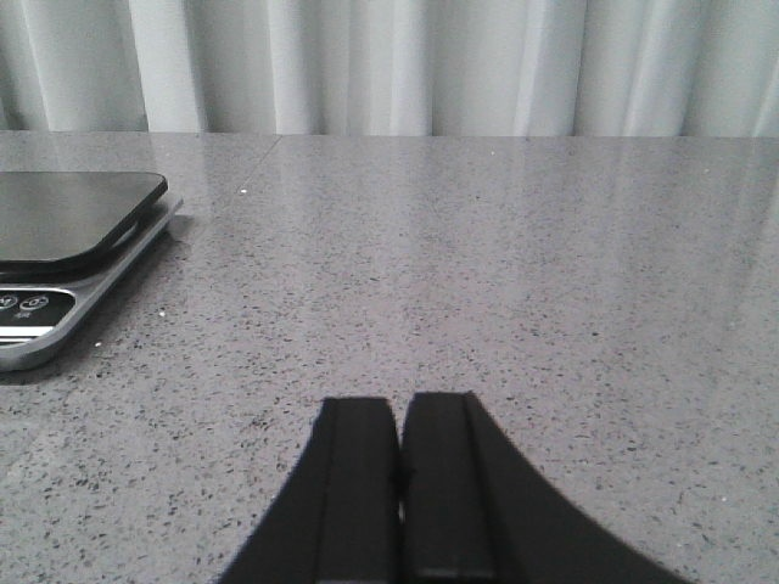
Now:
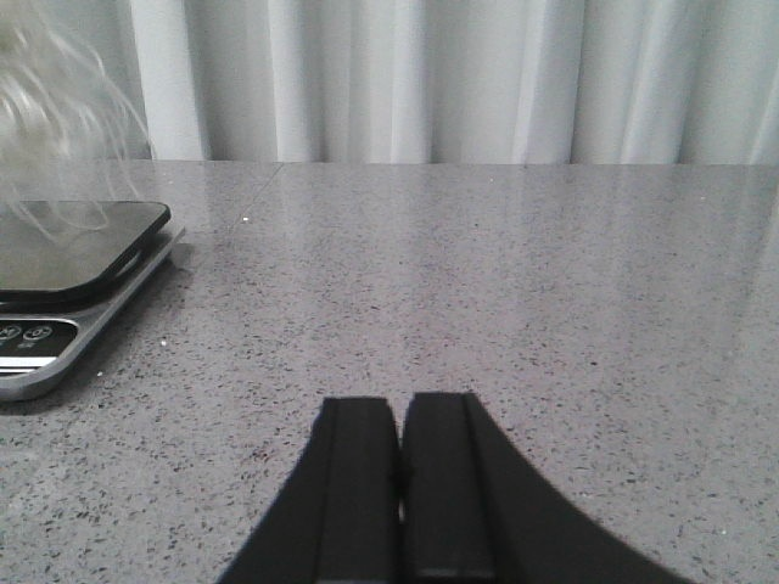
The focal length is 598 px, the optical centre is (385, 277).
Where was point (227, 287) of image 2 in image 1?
[225, 259]
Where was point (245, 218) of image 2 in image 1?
[243, 190]
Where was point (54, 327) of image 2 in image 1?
[50, 297]
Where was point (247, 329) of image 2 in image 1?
[246, 300]
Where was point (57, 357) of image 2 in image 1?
[54, 326]
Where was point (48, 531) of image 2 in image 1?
[47, 498]
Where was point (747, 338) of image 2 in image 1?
[750, 309]
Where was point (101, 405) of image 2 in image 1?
[99, 375]
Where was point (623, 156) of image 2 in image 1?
[626, 128]
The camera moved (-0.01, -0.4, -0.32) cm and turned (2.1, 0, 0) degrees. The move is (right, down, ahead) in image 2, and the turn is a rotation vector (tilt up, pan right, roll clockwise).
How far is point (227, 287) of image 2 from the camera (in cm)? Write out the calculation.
In image 1: (225, 259)
Lens distortion: small
With the camera's turn undone = (225, 259) rotated by (-2.1, 0, 0) degrees = (225, 281)
Shift in y = 281 − 287 = -6 px, too small to triangulate
Estimated depth ≈ 38.6 cm
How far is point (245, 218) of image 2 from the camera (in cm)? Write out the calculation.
In image 1: (243, 190)
Lens distortion: small
With the camera's turn undone = (243, 190) rotated by (-2.1, 0, 0) degrees = (244, 212)
Shift in y = 212 − 218 = -6 px, too small to triangulate
Estimated depth ≈ 50.8 cm
